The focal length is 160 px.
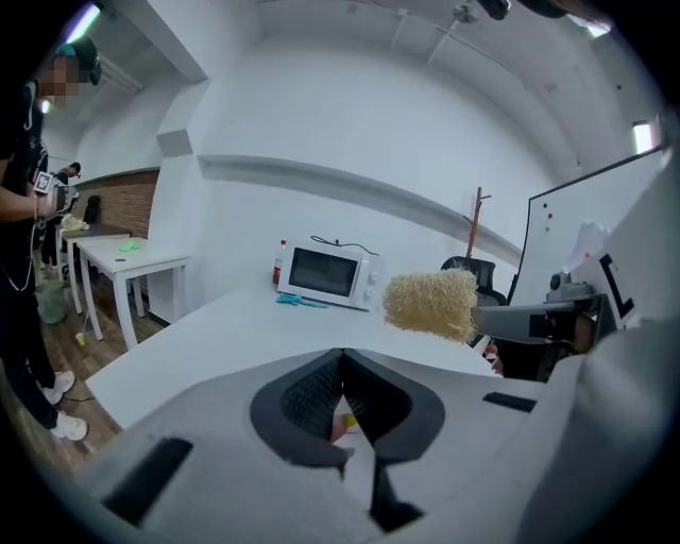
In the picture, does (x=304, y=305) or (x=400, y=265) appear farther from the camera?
(x=400, y=265)

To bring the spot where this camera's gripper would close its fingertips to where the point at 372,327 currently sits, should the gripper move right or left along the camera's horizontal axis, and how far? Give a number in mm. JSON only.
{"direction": "right", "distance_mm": 115}

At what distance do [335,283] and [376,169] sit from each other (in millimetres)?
790

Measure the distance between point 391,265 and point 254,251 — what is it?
3.311 ft

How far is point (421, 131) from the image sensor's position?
880 millimetres

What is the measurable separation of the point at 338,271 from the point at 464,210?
3.644 ft

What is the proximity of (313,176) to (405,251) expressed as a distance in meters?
0.853

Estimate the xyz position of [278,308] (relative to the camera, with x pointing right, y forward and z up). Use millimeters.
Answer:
(-219, 551, -137)

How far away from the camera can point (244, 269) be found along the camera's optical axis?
3.608 feet

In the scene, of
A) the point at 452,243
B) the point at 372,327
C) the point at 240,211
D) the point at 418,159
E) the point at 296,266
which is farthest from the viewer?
the point at 452,243

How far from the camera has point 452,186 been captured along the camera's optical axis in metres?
0.959

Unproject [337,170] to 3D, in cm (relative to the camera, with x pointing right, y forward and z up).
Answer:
(-1.3, 91.3, 63.4)

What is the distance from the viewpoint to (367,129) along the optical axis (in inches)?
34.03

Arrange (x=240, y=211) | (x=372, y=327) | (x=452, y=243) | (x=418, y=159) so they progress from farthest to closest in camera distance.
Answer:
(x=452, y=243), (x=240, y=211), (x=418, y=159), (x=372, y=327)

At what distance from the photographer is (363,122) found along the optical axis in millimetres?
854

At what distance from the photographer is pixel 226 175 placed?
0.990 m

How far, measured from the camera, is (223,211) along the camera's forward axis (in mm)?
1030

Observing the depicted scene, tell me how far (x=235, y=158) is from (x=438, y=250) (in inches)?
66.18

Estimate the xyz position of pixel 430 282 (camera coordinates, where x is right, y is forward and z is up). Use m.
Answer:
(0.080, 0.129, -0.010)

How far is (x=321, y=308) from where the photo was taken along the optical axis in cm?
64.3

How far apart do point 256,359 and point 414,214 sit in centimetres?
125.7

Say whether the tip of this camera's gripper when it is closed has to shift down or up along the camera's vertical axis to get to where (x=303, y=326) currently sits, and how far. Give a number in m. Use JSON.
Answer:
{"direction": "down", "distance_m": 0.122}

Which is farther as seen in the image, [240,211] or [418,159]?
[240,211]

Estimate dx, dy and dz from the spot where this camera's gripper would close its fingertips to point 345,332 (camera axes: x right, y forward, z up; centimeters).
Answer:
(1.3, 39.7, -14.8)

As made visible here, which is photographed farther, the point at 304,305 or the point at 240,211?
the point at 240,211

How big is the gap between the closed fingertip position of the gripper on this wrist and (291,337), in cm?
35.7

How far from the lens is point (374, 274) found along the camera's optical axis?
65.4 cm
